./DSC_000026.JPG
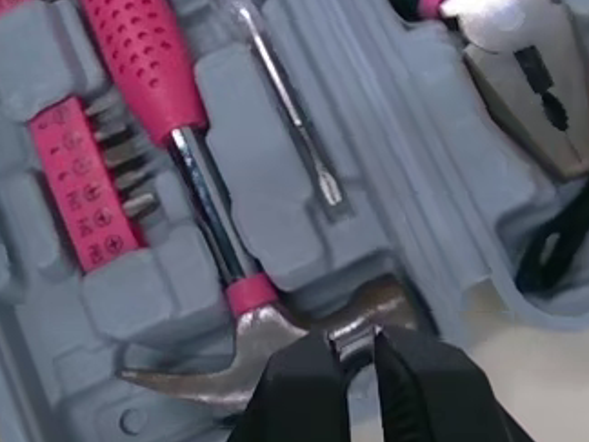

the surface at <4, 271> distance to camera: 19.0 centimetres.
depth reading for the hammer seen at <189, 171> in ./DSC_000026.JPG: 18.8 centimetres.
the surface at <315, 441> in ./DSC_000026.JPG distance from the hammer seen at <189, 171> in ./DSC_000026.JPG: 12.8 centimetres.
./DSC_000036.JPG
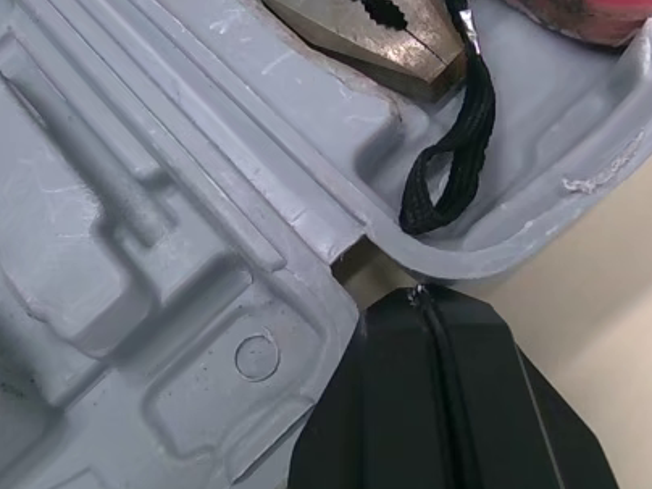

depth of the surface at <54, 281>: 11.1 centimetres.
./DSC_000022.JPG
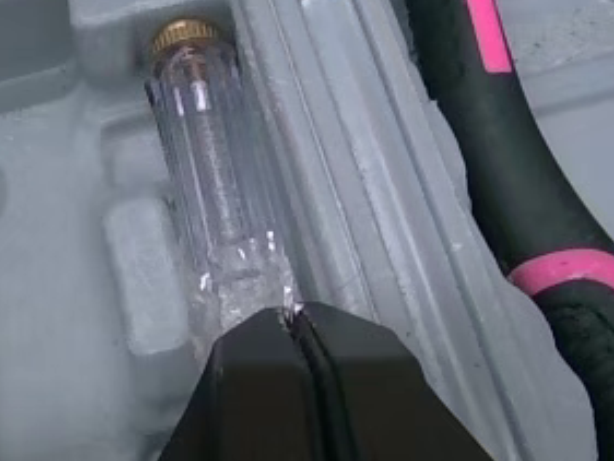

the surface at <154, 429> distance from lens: 11.1 centimetres.
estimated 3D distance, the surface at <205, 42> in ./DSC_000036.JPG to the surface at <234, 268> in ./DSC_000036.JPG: 4.4 centimetres.
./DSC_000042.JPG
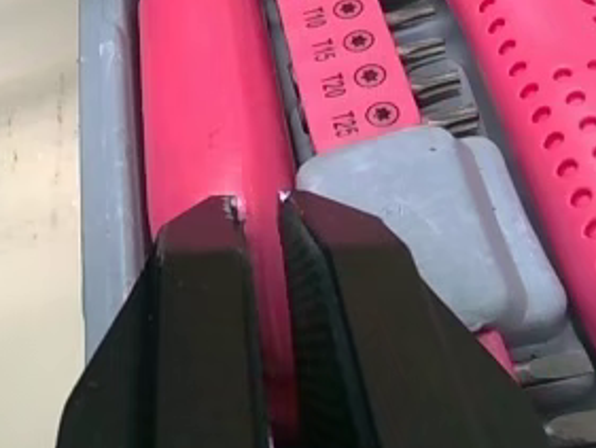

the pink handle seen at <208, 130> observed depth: 12.2 centimetres.
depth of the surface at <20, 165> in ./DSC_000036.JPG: 12.1 centimetres.
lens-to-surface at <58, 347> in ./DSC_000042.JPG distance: 13.4 centimetres.
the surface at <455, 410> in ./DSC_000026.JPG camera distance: 7.3 centimetres.
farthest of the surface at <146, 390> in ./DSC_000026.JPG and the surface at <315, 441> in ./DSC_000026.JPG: The surface at <146, 390> in ./DSC_000026.JPG.
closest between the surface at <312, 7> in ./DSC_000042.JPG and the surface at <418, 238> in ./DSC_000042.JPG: The surface at <418, 238> in ./DSC_000042.JPG.
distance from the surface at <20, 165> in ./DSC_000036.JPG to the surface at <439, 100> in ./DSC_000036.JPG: 7.9 centimetres.
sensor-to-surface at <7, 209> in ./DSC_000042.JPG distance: 15.1 centimetres.
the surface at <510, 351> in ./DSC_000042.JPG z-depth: 10.8 centimetres.
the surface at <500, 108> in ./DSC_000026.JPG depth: 17.8 centimetres.
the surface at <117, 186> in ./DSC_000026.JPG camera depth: 19.1 centimetres.
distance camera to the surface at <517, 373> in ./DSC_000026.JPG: 17.8 centimetres.
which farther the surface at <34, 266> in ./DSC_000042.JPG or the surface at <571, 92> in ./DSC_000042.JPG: The surface at <34, 266> in ./DSC_000042.JPG.
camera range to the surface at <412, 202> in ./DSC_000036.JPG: 10.0 centimetres.
